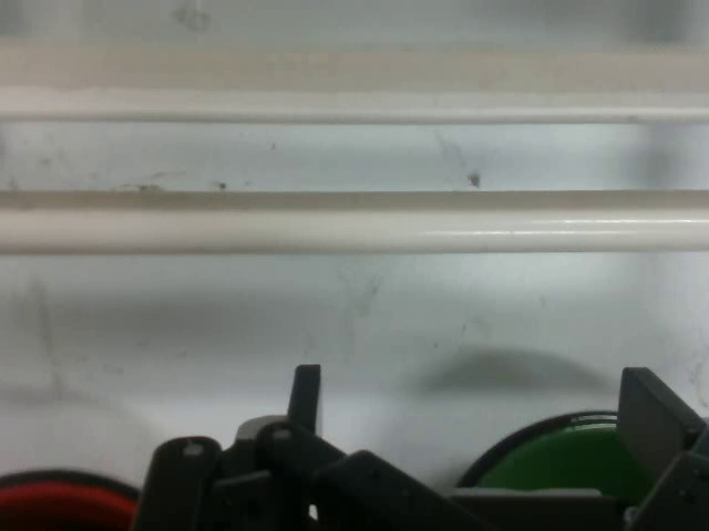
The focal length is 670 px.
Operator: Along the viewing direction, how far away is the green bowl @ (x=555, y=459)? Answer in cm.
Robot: 30.1 cm
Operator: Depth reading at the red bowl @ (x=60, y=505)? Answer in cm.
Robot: 27.0 cm
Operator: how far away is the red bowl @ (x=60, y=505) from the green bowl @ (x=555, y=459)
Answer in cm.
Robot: 20.9 cm
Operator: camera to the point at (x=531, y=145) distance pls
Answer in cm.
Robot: 37.1 cm
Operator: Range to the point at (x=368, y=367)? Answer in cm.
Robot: 33.8 cm
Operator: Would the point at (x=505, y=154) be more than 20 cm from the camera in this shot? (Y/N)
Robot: Y
